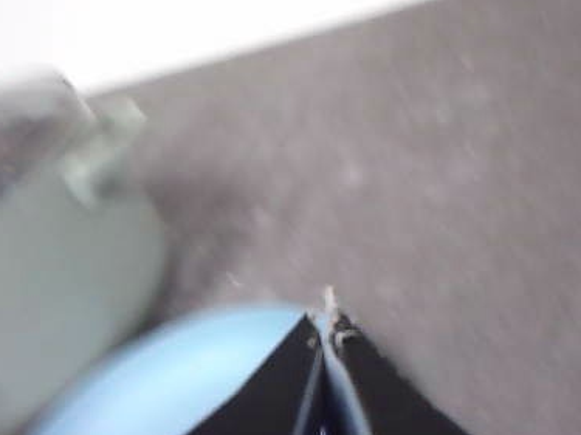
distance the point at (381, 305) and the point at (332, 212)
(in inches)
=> ~4.4 inches
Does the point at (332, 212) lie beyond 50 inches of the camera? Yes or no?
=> No
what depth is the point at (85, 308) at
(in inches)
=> ~15.1 inches
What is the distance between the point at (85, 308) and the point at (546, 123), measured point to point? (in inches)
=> ~12.6 inches
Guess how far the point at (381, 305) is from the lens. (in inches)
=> ~15.1 inches
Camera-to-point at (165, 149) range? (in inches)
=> ~27.2 inches
